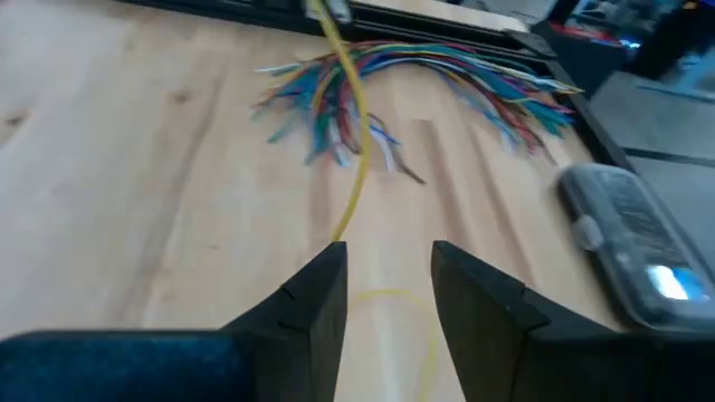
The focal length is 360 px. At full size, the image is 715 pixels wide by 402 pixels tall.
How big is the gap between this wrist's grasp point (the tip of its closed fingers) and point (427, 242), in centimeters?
17.7

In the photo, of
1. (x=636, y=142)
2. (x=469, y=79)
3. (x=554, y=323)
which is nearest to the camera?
(x=554, y=323)

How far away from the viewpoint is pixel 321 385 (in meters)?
0.068

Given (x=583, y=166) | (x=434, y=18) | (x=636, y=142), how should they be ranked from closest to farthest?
(x=583, y=166), (x=434, y=18), (x=636, y=142)

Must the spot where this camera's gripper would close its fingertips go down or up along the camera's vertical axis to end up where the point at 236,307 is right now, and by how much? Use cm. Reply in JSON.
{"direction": "down", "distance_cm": 4.7}

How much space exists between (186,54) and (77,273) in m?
0.241

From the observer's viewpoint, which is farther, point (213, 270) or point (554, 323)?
point (213, 270)

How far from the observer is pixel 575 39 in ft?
5.581

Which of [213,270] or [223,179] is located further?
[223,179]

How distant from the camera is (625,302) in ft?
0.874

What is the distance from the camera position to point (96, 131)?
277 millimetres

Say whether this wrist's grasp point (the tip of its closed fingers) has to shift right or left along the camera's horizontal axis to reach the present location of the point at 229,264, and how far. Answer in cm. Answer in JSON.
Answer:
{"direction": "left", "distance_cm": 9.3}

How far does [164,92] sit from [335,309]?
1.036 ft

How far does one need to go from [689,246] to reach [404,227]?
0.241 meters

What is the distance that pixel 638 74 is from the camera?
2.625m

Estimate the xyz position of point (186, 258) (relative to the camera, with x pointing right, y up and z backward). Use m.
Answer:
(-0.109, -0.038, -0.230)

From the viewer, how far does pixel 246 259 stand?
0.239m

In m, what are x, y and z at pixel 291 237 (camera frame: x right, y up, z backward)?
(-0.046, -0.027, -0.257)

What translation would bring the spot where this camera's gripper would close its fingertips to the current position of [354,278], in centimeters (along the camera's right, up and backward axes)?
(-1.1, -3.6, -13.8)

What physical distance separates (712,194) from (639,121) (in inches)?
22.63

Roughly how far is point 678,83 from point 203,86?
3470 millimetres

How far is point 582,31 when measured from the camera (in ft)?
6.055

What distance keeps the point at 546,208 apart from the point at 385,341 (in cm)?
20.8

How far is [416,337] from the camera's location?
9.09 inches

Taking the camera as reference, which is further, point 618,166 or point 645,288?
point 618,166

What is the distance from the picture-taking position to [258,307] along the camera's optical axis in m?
0.066

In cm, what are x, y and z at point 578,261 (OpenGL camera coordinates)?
(18.7, -5.3, -30.2)
